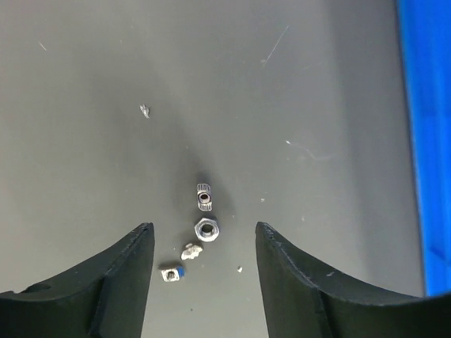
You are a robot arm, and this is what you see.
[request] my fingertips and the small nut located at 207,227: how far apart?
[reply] 30 millimetres
